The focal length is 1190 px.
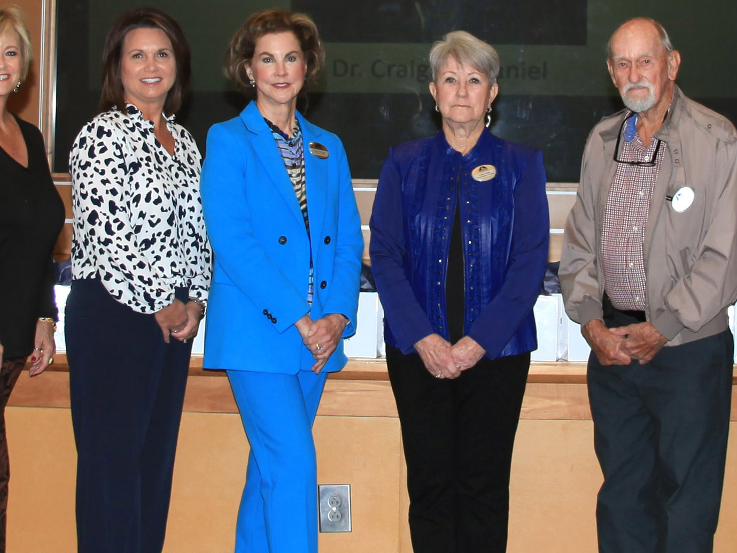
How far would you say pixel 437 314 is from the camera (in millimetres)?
3258

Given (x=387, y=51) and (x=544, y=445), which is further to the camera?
(x=387, y=51)

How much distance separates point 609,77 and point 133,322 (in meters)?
3.50

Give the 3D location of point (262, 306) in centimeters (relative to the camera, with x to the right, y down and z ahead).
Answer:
(-27, 7, 317)

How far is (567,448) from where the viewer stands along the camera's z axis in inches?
140

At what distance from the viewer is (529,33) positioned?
6333 millimetres

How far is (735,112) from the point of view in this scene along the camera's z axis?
247 inches

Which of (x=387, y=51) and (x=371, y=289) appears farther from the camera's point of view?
(x=387, y=51)

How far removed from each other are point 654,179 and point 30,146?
1.73 meters

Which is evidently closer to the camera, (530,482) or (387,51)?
(530,482)

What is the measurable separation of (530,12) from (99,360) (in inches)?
152

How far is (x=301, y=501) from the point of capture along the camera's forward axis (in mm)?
3226

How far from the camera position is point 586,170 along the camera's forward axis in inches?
133

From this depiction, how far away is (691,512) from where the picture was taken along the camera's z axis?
3185 millimetres

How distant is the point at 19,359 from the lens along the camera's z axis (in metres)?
3.37

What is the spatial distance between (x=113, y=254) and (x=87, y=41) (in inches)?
145

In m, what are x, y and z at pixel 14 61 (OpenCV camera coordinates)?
(-0.94, -0.58, 3.29)

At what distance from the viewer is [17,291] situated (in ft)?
10.8

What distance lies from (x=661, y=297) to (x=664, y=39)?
0.72 metres

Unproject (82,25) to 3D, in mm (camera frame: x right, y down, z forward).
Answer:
(-1525, -1358, 6542)

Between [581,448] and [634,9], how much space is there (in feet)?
11.4
